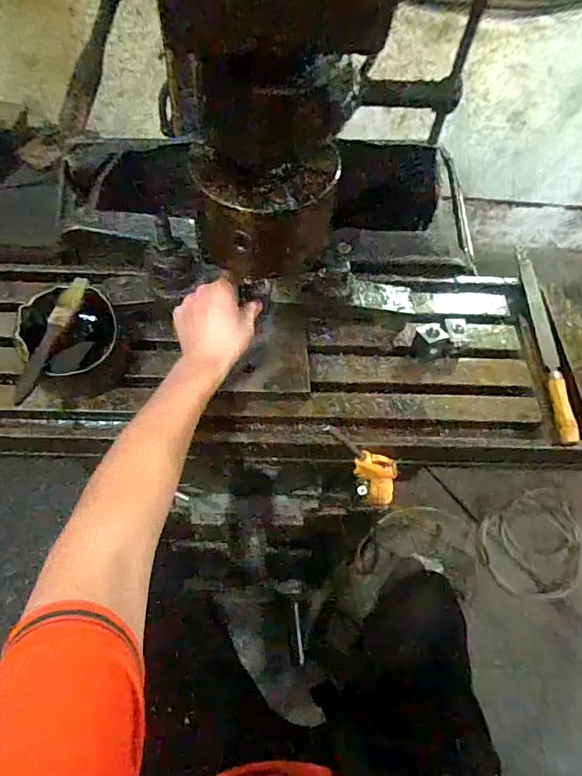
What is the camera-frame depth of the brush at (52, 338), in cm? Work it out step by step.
Edge pixels: (82, 278), (16, 404)
True size parallel to the image plane ~ 14.4 cm
Apparent size = sqrt((82 - 16)**2 + (404 - 278)**2) = 142 px
Focal length ~ 470 px
Depth = focal length * true size / apparent size = 470 * 14.4 / 142 = 47.7 cm
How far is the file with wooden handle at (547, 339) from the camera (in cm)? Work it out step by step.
Edge pixels: (518, 250), (571, 446)
True size parallel to the image plane ~ 24.0 cm
Apparent size = sqrt((571 - 518)**2 + (446 - 250)**2) = 203 px
Depth = focal length * true size / apparent size = 470 * 24.0 / 203 = 55.6 cm
